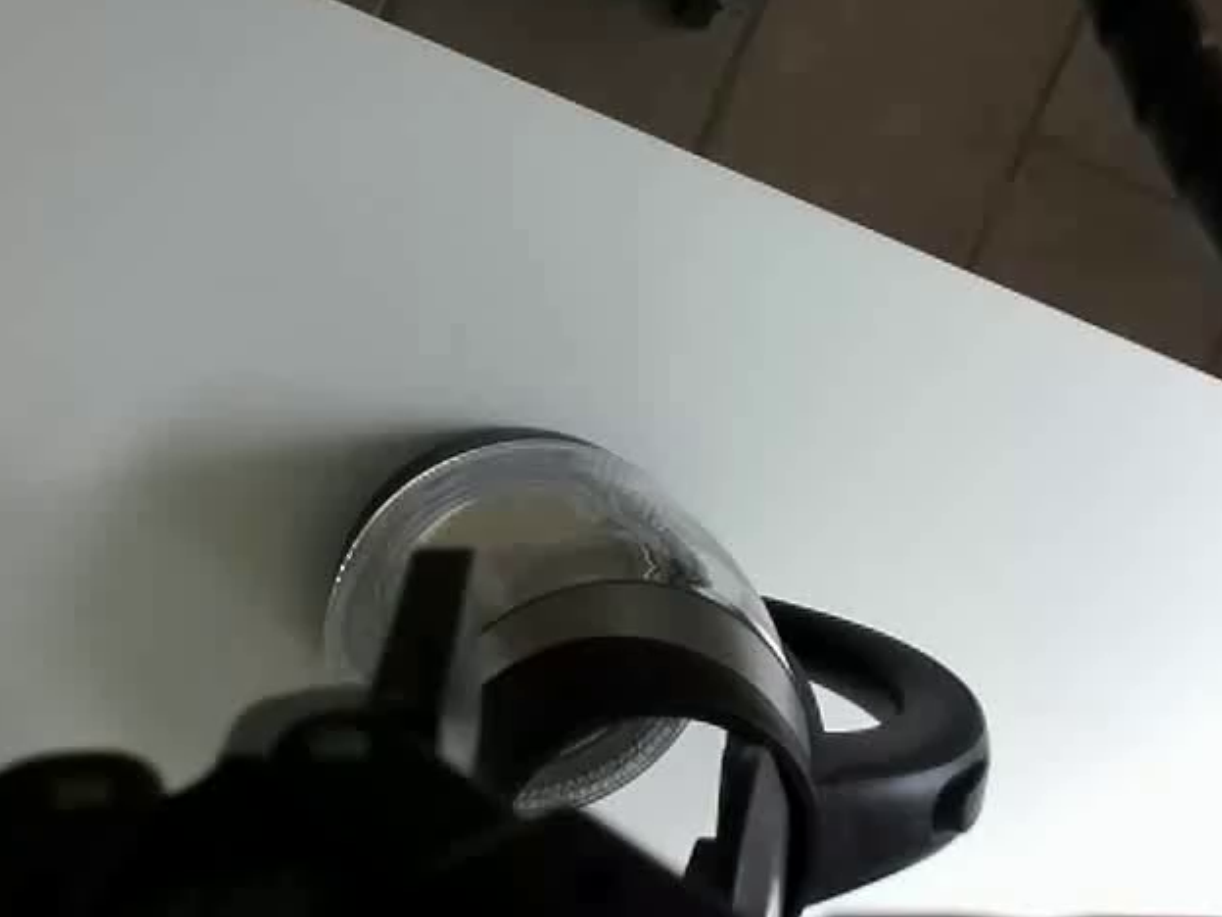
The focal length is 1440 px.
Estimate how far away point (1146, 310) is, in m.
1.505
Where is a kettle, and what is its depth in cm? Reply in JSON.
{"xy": [631, 645], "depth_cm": 41.3}
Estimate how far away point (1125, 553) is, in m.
0.676
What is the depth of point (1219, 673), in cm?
70.6
